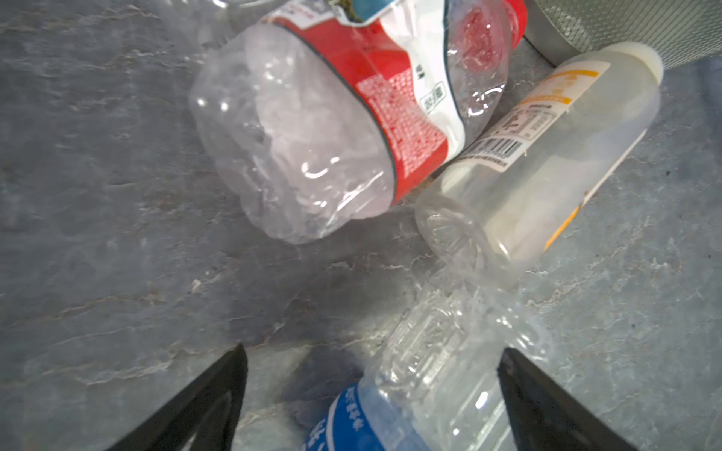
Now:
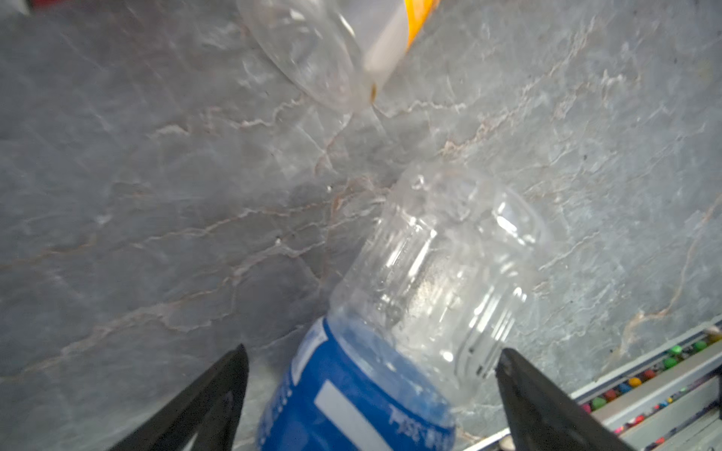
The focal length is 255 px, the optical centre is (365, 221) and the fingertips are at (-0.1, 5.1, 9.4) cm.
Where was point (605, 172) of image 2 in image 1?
[648, 341]
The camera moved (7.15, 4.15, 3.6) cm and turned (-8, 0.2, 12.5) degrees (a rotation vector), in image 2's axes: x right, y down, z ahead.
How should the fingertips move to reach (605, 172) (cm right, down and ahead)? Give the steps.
Match in image 1: (648, 341)
Lens distortion: small, but non-square pixels can throw off triangulation
Depth ≈ 17.4 cm
Right of the camera ≈ 16.5 cm
Down from the camera ≈ -3.2 cm
Offset = (right, down, depth) - fingertips = (16.5, -3.2, 17.4) - (-0.1, 5.1, 9.4) = (16.6, -8.3, 8.0) cm
Between the fingers? no
